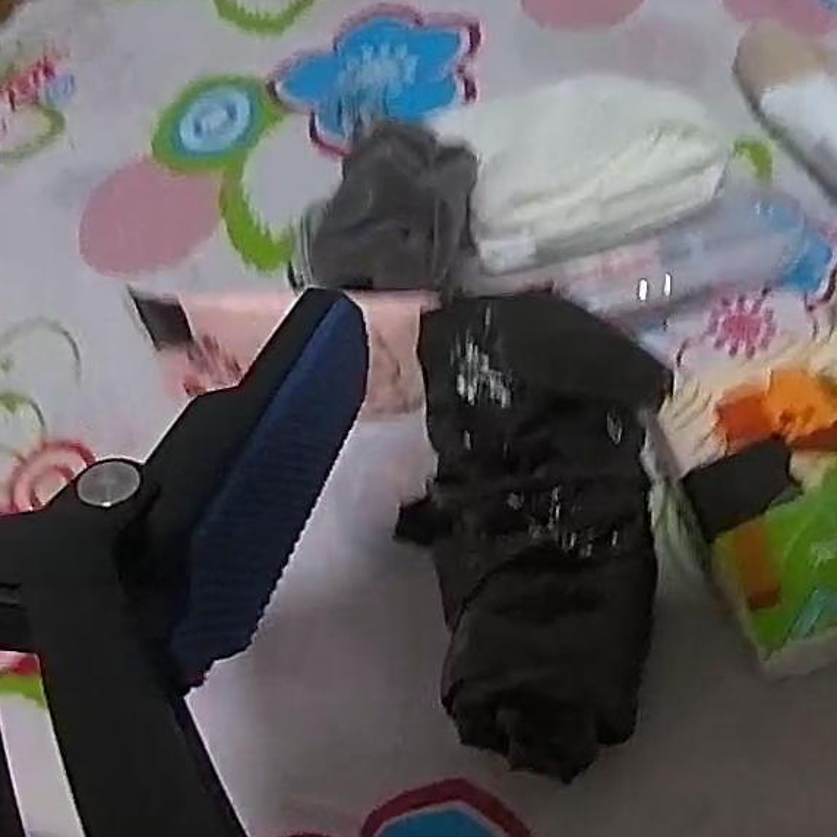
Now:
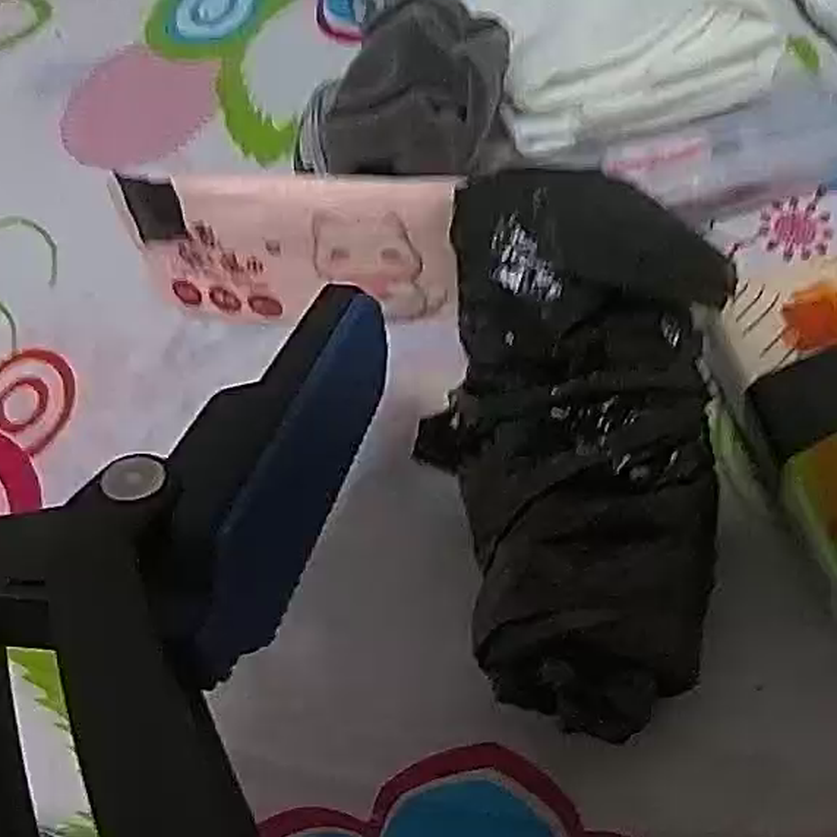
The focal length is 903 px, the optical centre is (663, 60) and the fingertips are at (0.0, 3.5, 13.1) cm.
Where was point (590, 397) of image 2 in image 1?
[540, 486]
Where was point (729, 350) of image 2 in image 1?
[667, 444]
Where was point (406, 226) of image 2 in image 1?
[384, 335]
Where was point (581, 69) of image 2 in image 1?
[539, 190]
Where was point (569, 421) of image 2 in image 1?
[523, 506]
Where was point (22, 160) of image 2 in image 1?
[43, 265]
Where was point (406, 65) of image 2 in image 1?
[380, 194]
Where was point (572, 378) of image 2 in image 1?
[524, 471]
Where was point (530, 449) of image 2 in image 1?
[490, 530]
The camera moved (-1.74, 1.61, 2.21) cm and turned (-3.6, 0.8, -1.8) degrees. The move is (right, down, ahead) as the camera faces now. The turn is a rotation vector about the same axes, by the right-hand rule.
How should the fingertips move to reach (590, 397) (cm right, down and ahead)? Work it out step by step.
Same point in image 1: (540, 486)
Lens distortion: too large to triangulate
Depth by eye: about 15.2 cm
Right of the camera: about -1.3 cm
Down from the camera: about 6.0 cm
From the fingertips = (right, down, depth) - fingertips = (-1.3, 6.0, 15.2) - (0.0, 3.5, 13.1) = (-1.3, 2.5, 2.1) cm
Between the fingers? no
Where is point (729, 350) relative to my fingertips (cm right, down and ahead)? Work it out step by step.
Same point in image 1: (667, 444)
Lens distortion: noticeable, but triangulation still works here
Without the rotation = (667, 444) rotated by (3.6, -0.8, 1.8) degrees = (644, 378)
Disparity in x = 644 - 729 = -85 px
Pixels from centre = 644 - 663 = -19 px
Depth = (focal length * move right - pixels from centre * move ahead) / disparity = (903 * (-1.74) - (-19) * 2.21) / (-85) = (-1571.22 - (-41.99)) / (-85) = -1529.23 / (-85) = 18.0 cm
Right of the camera: about 1.4 cm
Down from the camera: about 6.0 cm
From the fingertips = (right, down, depth) - fingertips = (1.4, 6.0, 18.0) - (0.0, 3.5, 13.1) = (1.4, 2.5, 4.9) cm
Between the fingers? no
